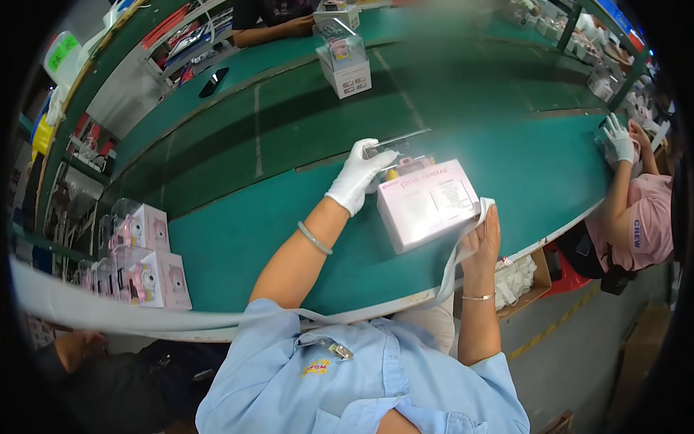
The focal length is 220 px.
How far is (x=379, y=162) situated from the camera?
32.7 cm

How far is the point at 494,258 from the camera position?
0.968ft

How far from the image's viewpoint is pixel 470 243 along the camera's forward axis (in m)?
0.324

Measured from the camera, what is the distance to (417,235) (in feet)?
1.010

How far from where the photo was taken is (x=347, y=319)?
14.80 inches

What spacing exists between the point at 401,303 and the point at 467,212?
0.639 feet

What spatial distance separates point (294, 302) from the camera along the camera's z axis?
0.329 metres

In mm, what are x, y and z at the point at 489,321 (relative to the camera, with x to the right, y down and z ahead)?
(234, 175, 282)

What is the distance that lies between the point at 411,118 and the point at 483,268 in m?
0.385

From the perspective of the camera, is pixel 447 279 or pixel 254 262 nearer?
pixel 447 279

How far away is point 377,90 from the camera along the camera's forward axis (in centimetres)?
54.3

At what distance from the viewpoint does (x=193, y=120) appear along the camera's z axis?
0.599m

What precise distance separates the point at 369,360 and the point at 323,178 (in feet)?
1.181

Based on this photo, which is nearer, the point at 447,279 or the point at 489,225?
the point at 489,225

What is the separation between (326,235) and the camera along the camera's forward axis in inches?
12.79

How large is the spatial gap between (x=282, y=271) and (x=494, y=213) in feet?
1.103

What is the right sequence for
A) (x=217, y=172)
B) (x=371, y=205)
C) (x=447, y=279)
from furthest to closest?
(x=217, y=172), (x=371, y=205), (x=447, y=279)

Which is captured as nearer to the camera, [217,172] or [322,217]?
[322,217]

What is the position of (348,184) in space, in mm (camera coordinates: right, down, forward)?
(2, -48, 328)

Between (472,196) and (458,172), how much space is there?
4.6 centimetres

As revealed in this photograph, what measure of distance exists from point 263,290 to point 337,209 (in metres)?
0.170

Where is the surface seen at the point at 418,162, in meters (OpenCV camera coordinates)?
(0.125, -0.094, 0.367)

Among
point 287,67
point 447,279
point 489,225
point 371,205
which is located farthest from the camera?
point 287,67
